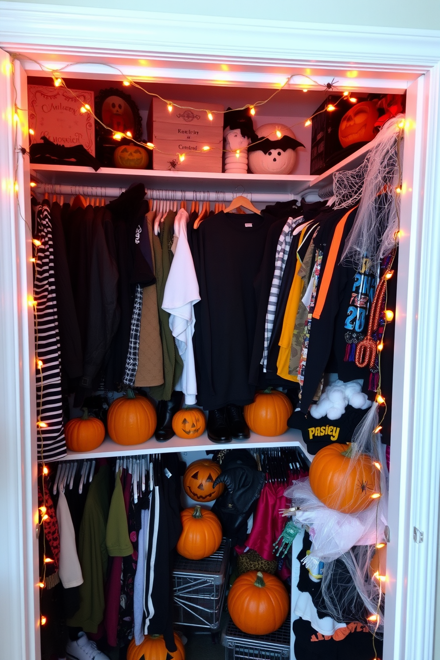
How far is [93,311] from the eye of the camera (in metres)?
1.83

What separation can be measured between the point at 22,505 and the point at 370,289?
4.04 feet

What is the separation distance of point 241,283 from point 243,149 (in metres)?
0.69

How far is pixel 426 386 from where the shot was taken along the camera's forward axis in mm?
1130

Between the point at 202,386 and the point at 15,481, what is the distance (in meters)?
1.05

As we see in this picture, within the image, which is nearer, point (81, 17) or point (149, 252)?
point (81, 17)

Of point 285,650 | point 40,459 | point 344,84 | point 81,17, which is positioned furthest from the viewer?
point 285,650

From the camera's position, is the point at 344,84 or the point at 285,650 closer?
the point at 344,84

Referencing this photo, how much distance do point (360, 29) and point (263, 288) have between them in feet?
3.54

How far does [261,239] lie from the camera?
2.10 meters

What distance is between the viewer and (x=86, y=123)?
1.98m

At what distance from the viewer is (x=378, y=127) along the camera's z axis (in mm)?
1743

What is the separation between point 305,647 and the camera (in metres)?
1.83

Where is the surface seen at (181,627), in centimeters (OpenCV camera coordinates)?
(-20, 156, 230)

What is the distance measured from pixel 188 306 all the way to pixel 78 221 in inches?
23.5

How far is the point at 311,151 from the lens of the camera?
8.03ft

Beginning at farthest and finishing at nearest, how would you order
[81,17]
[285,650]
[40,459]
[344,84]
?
[285,650] → [40,459] → [344,84] → [81,17]

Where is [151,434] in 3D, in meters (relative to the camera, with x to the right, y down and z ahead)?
(-0.33, 0.50, 2.12)

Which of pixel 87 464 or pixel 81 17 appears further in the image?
pixel 87 464

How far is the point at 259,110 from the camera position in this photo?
2.39 m

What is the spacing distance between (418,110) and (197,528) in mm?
1948

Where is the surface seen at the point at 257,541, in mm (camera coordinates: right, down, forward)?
(186, 1060, 2199)

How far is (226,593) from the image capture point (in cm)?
242
